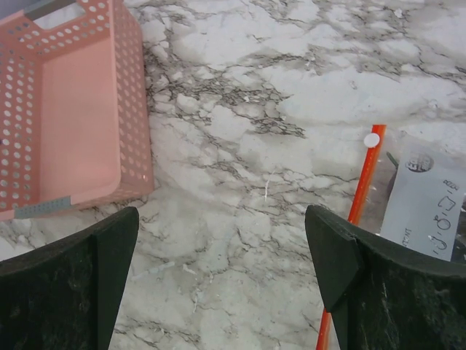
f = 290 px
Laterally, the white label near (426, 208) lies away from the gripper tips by 16.9 centimeters right.
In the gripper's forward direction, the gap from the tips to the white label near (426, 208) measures 4.8 centimeters.
